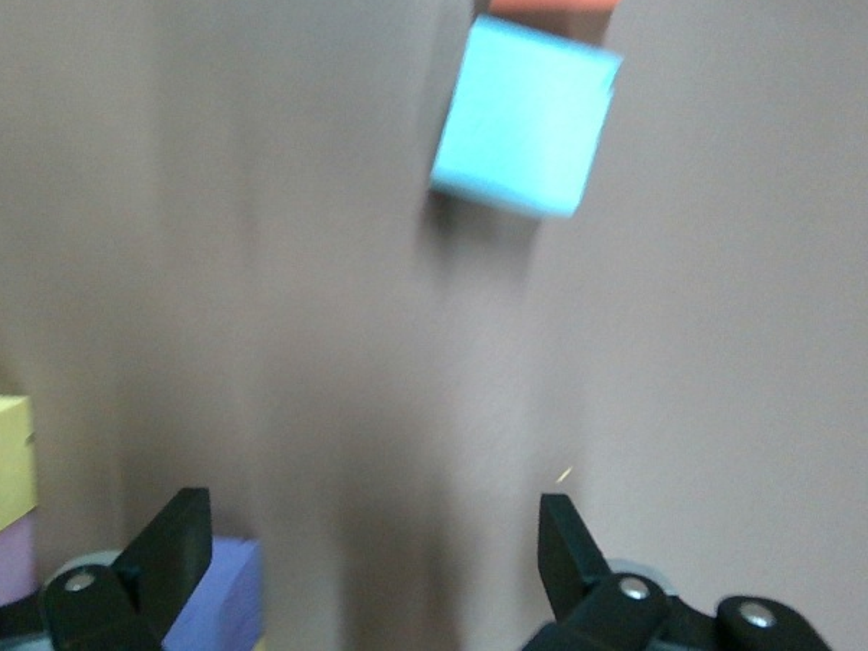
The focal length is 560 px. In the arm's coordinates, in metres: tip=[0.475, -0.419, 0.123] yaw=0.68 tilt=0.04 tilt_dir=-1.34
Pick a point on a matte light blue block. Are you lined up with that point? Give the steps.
Matte light blue block: at (532, 88)
Going straight down, the gripper lands at: (395, 399)
Offset right in the image ≈ 0.058 m
Offset up in the image ≈ 0.140 m
Image right, in the arm's axes = (cos(yaw), sin(yaw)) = (cos(0.68), sin(0.68)) = (0.778, 0.629)
Image up, in the arm's axes = (-sin(yaw), cos(yaw)) = (-0.629, 0.778)
Move = offset right · image right + offset up · image up = 0.058 · (0.778, 0.629) + 0.140 · (-0.629, 0.778) = (-0.043, 0.145) m
New position = tip + move = (0.475, -0.419) + (-0.043, 0.145) = (0.432, -0.274) m
Length of the move = √((-0.043)² + 0.145²) = 0.151 m
Lined up (within 0.02 m)? 0.151 ≥ 0.02, so no
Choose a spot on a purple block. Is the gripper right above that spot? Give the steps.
Purple block: at (0, 565)
Going straight down, the gripper lands at: (395, 399)
Offset right in the image ≈ -0.205 m
Offset up in the image ≈ -0.081 m
Image right, in the arm's axes = (cos(yaw), sin(yaw)) = (cos(0.68), sin(0.68)) = (0.778, 0.629)
Image up, in the arm's axes = (-sin(yaw), cos(yaw)) = (-0.629, 0.778)
Move = offset right · image right + offset up · image up = -0.205 · (0.778, 0.629) + (-0.081) · (-0.629, 0.778) = (-0.109, -0.192) m
New position = tip + move = (0.475, -0.419) + (-0.109, -0.192) = (0.366, -0.611) m
Length of the move = √((-0.109)² + (-0.192)²) = 0.221 m
Lined up (within 0.02 m)? 0.221 ≥ 0.02, so no
